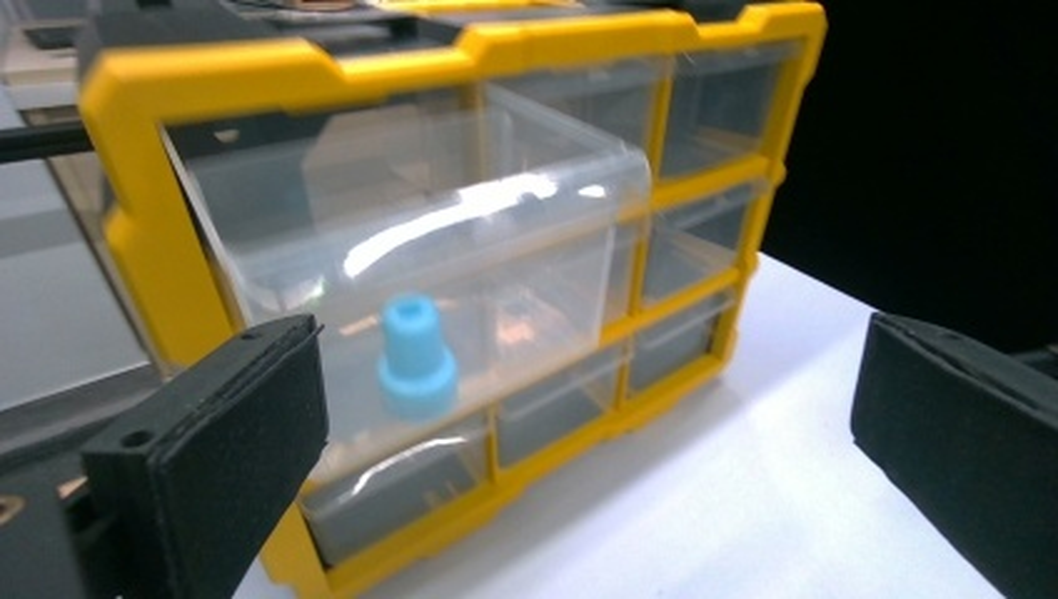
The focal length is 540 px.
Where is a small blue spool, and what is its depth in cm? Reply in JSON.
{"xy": [417, 360], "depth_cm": 16.1}
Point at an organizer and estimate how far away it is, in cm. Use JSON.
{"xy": [577, 255], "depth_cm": 18.1}
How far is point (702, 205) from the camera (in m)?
0.366
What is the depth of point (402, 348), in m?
0.155
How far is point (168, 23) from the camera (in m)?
0.220
